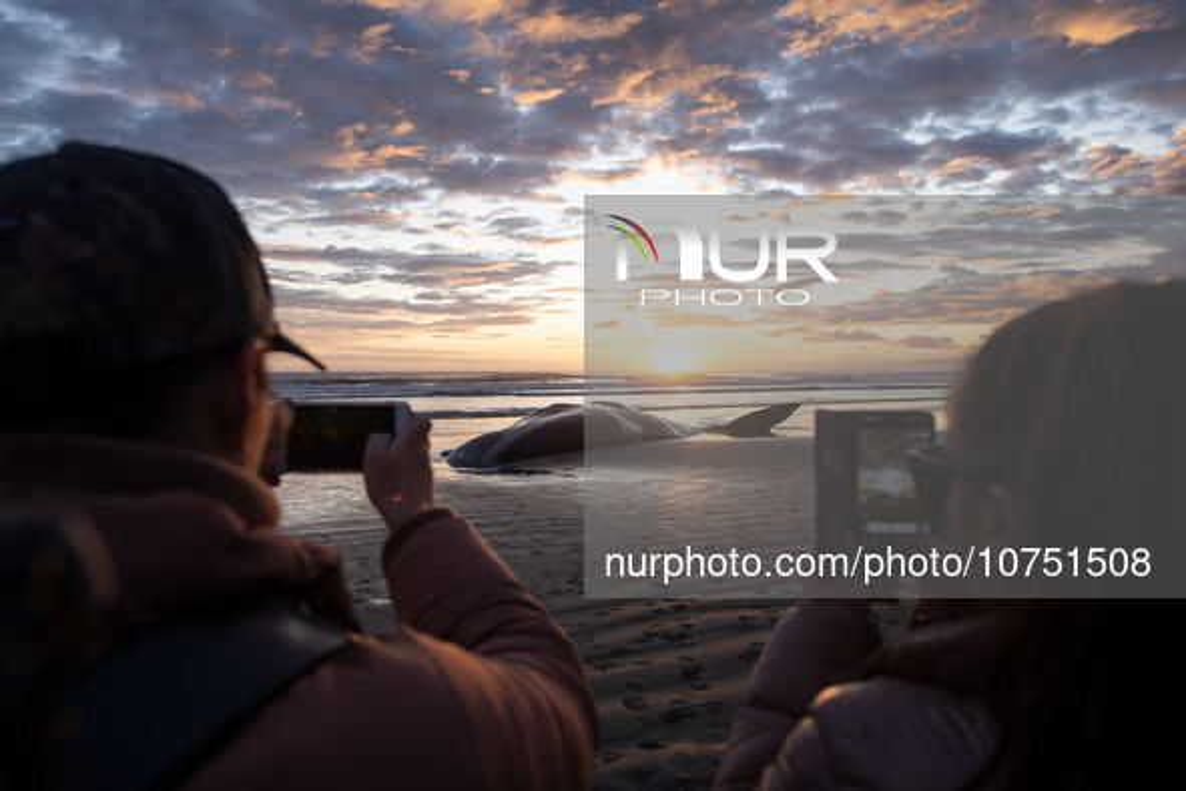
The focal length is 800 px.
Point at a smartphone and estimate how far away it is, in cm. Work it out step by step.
Position in the image: (867, 476)
Opposite edges: (857, 543), (877, 412)
Apparent size = sqrt((877 - 857)**2 + (543 - 412)**2) = 133 px
Actual size ~ 13.0 cm
Depth = focal length * actual size / apparent size = 800 * 13.0 / 133 = 78.2 cm
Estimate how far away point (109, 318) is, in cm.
50.1
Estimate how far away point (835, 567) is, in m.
0.811
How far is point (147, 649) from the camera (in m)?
0.453
